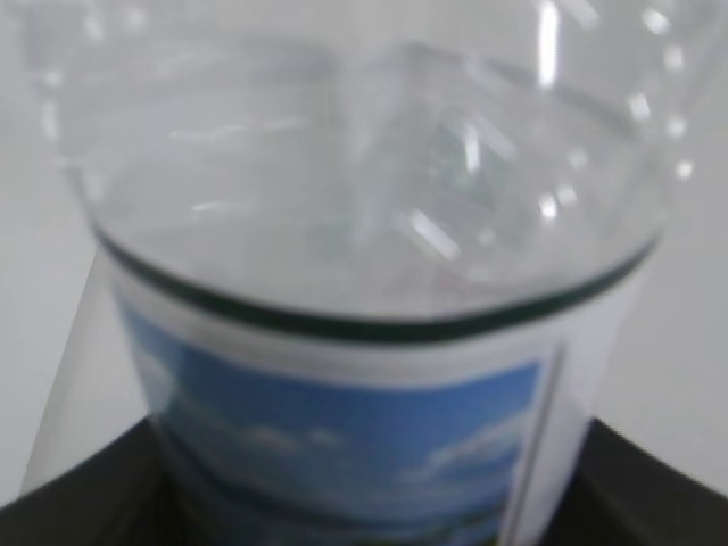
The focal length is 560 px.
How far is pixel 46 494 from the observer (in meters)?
0.069

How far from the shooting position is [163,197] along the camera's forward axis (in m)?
0.283

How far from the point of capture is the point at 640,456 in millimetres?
79

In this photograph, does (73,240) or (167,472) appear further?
(73,240)

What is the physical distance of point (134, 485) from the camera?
7.0cm

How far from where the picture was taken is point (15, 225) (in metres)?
0.398

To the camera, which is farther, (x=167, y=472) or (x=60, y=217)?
(x=60, y=217)

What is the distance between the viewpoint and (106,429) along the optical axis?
39.0cm

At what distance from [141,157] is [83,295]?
250 millimetres

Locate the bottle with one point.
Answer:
(365, 217)

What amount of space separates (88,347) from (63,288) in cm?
5.5

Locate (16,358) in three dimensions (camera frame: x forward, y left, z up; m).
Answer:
(0.402, 0.250, -0.077)

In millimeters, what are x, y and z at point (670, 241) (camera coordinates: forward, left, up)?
(269, -146, 5)

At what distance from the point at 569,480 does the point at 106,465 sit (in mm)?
61

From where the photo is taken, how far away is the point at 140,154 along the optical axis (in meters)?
0.282

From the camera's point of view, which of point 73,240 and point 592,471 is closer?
point 592,471

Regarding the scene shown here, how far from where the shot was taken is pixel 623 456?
0.078 meters
